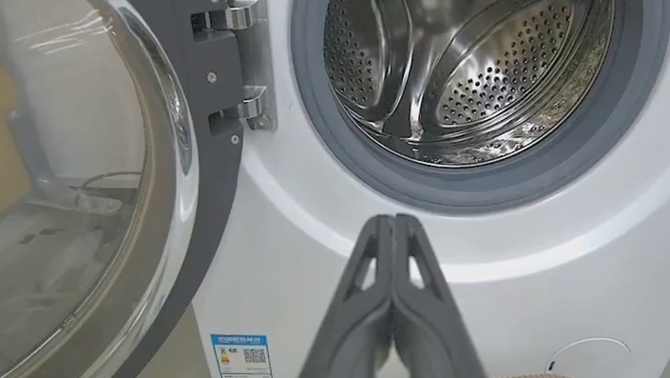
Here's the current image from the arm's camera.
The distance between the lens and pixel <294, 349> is 58 centimeters.
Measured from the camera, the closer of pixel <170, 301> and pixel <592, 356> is pixel <170, 301>.
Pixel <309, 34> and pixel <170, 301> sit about 25 centimeters from each other.
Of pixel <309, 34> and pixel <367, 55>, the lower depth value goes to pixel <309, 34>.
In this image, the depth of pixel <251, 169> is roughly 47 centimeters.
